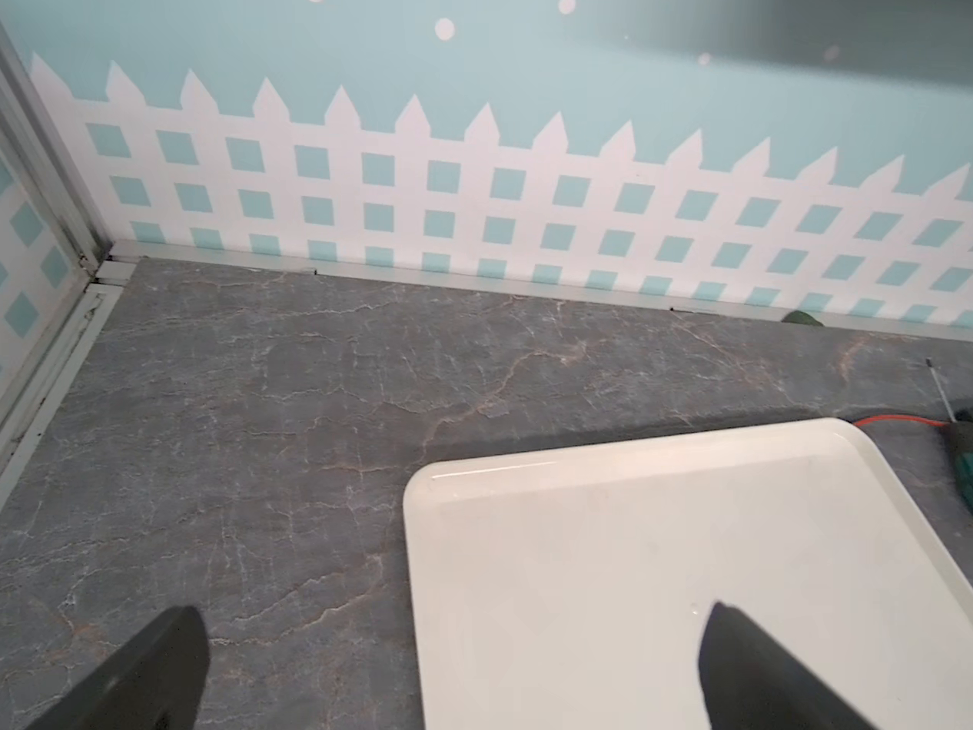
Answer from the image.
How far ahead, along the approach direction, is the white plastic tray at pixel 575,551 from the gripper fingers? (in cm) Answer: around 21 cm
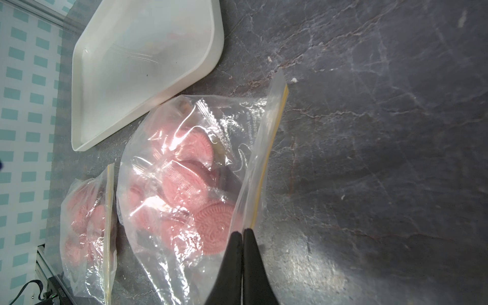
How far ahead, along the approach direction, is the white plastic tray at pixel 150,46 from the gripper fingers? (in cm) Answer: around 22 cm
